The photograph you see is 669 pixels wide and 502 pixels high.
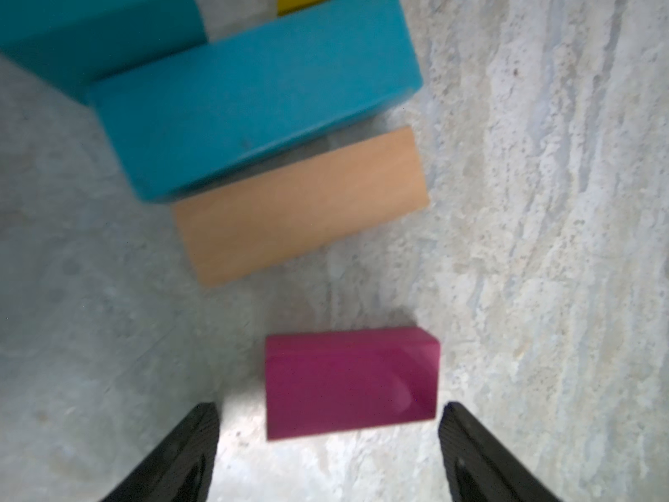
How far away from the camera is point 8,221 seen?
7.9 centimetres

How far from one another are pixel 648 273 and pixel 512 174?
8.5cm

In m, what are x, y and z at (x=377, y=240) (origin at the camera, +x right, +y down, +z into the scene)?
(0.015, -0.003, 0.104)

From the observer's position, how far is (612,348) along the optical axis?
0.134 m

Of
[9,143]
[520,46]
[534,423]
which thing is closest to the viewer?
[9,143]

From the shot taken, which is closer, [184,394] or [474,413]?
[184,394]

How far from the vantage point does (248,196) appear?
8.0cm

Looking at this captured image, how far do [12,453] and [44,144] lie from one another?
0.299 feet

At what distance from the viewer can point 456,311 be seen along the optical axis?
0.375 feet

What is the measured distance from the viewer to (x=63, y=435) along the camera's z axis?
0.088m

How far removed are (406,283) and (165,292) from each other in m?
0.084

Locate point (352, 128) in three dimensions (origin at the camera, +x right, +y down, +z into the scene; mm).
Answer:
(6, -39, 97)

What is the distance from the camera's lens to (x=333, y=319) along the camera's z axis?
0.103 meters

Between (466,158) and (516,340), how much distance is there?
0.075m

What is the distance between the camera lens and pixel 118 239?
8.5 cm

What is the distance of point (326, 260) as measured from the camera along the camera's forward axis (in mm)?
100

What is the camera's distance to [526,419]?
0.128 m

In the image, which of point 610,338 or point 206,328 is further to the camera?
point 610,338

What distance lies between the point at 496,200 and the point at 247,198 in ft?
0.309

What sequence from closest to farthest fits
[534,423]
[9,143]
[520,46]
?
[9,143], [520,46], [534,423]

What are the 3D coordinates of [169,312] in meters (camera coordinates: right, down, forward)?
(-0.054, 0.019, 0.091)

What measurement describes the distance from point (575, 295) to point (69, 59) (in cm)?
18.6
